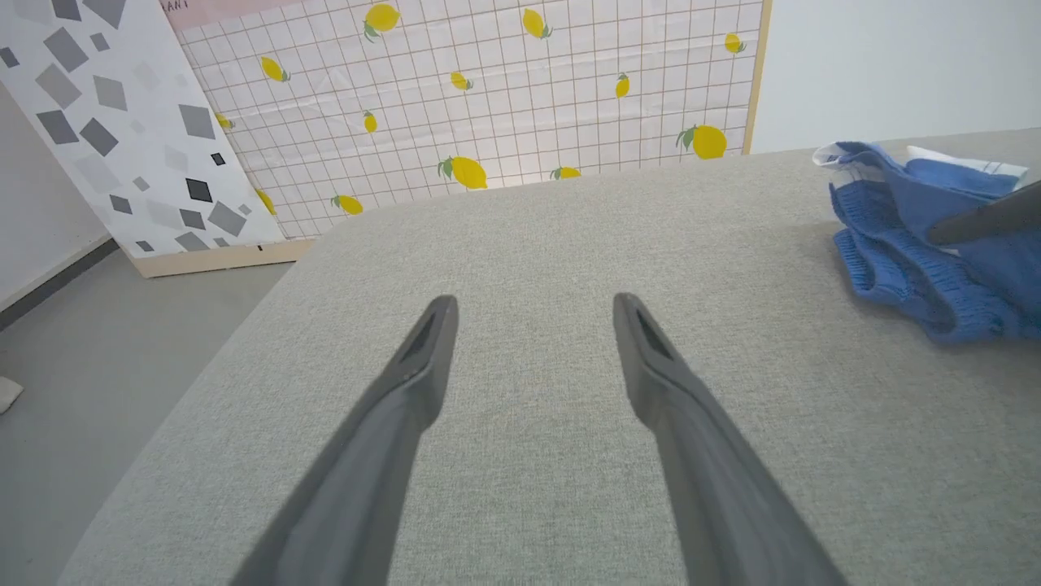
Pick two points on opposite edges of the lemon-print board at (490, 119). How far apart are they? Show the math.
Physical size ~ 127.6 cm
Opposite edges: (217, 119), (748, 119)
Apparent size = 748 - 217 = 531 px
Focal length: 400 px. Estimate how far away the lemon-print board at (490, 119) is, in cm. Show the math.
Depth = focal length * physical size / apparent size = 400 * 127.6 / 531 = 96.1 cm
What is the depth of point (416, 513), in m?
0.20
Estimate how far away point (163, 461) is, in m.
0.26
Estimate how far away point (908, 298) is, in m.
0.22
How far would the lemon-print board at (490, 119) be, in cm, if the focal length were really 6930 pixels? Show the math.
Depth = focal length * physical size / apparent size = 6930 * 127.6 / 531 = 1665.3 cm
